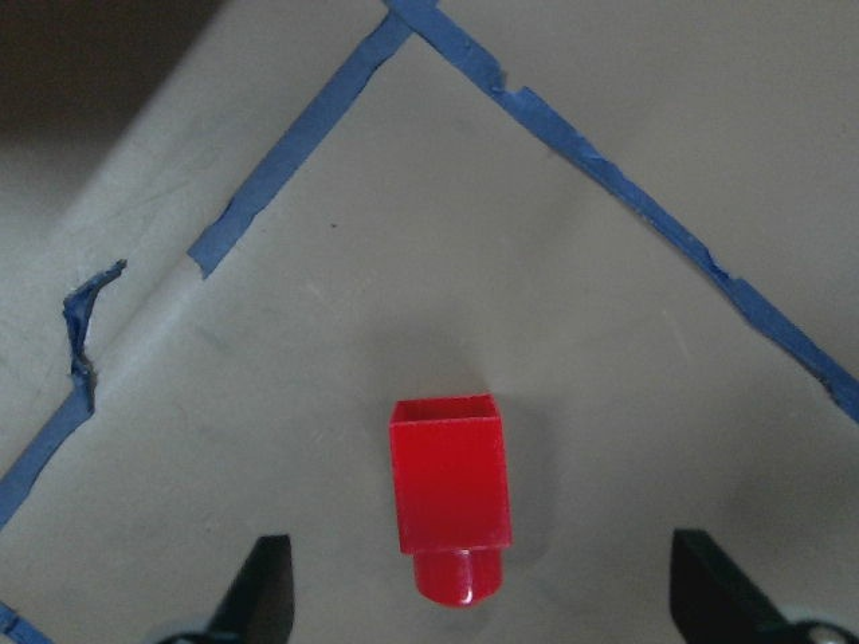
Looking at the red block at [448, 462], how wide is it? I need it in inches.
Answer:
approximately 1.2 inches
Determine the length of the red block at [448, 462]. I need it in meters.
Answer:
approximately 0.060 meters
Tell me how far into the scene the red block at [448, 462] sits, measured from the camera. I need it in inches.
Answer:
approximately 6.6 inches
